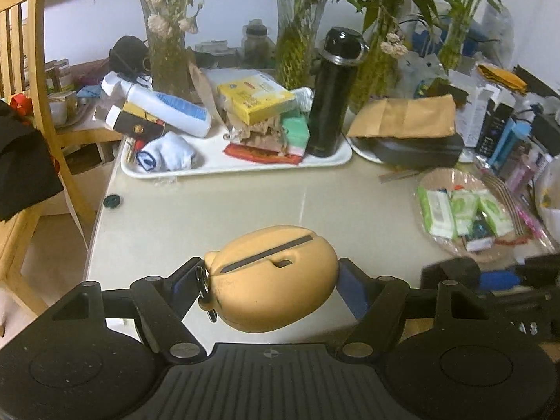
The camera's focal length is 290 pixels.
The tan egg-shaped case @ (269, 278) stays put; to reach it, must the white tray @ (210, 148) move farther from the camera or closer to it?
1: farther
2: closer
-> 2
To drag the white tray @ (210, 148) across to the tan egg-shaped case @ (269, 278), does it go up or down in the image?
1: down
2: up
-> 1
To place the tall black flask at the white tray @ (210, 148), which direction across the image would it travel, left or right?
1: right
2: left
-> 2
How far should the tan egg-shaped case @ (269, 278) move left/right, up/down and forward/back, in the camera's frame, to reach where the tall black flask @ (346, 50) is?
1: left by 11.4 centimetres, down by 25.7 centimetres, forward by 26.9 centimetres
2: left by 11.4 centimetres, up by 25.7 centimetres, forward by 26.9 centimetres
3: right by 11.4 centimetres, down by 25.7 centimetres, forward by 26.9 centimetres
4: right by 11.4 centimetres, up by 25.7 centimetres, forward by 26.9 centimetres
-> 4
